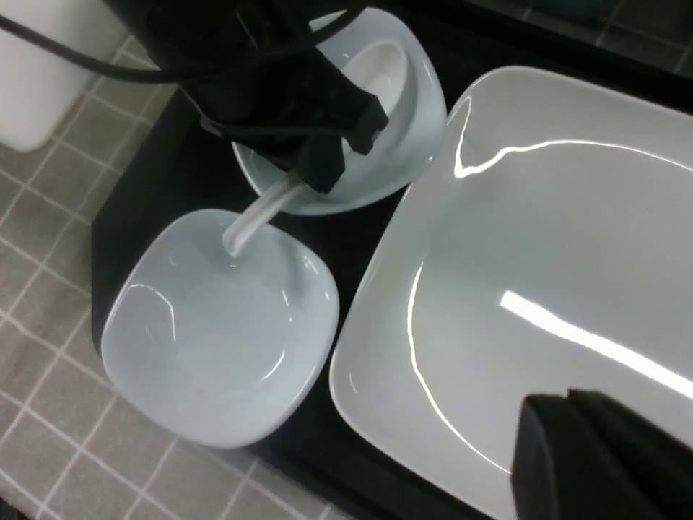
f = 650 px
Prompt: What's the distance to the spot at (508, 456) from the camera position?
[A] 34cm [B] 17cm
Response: A

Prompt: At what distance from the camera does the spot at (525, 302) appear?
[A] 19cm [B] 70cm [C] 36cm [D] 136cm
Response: C

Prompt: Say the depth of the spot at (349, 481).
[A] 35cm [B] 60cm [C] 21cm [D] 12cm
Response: A

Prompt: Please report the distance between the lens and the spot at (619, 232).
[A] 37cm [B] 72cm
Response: A

